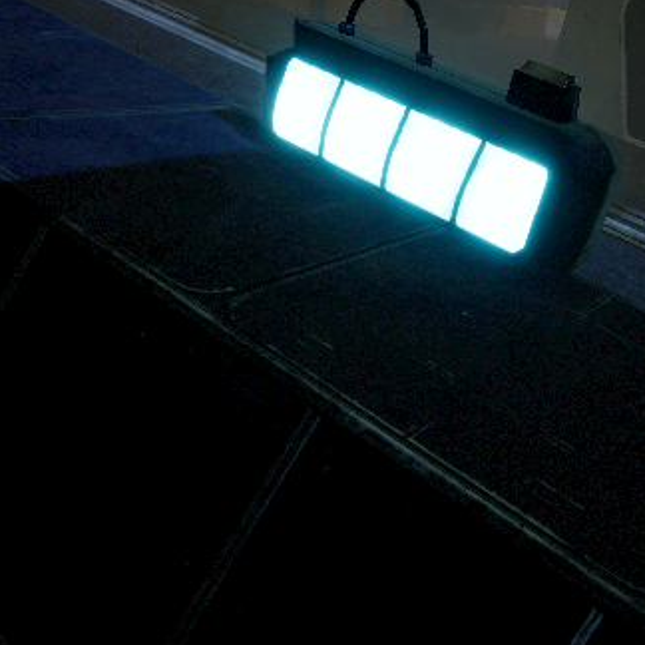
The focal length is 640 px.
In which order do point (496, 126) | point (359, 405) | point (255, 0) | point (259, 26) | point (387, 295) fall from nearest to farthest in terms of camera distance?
point (359, 405), point (387, 295), point (496, 126), point (259, 26), point (255, 0)

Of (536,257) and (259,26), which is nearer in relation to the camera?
(536,257)

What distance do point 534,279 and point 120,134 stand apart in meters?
1.47

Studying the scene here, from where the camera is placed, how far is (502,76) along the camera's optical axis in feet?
56.2

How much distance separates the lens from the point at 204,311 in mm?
1526

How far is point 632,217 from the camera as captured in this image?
30.9ft

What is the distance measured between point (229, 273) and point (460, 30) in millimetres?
22370

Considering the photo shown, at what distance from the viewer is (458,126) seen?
6.77ft

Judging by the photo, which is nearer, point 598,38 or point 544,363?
point 544,363

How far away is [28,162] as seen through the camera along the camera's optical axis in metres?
2.08

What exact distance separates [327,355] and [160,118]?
155 cm

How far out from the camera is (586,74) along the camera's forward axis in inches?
553

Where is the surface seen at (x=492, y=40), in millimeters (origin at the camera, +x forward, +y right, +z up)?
(22465, 5765, 9082)

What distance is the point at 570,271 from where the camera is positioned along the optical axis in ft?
6.84

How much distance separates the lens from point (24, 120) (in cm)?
236

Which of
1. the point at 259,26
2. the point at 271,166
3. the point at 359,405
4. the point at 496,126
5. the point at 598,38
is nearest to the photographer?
the point at 359,405

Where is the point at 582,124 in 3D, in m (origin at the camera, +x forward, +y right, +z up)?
(1.93, 0.78, 0.57)

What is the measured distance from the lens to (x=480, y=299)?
71.0 inches

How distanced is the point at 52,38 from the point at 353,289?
2.29 metres

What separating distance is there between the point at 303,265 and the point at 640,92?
1410cm

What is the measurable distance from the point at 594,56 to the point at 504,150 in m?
13.9

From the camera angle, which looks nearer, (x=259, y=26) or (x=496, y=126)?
(x=496, y=126)

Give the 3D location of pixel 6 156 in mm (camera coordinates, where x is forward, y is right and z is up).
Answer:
(2087, -881, 445)
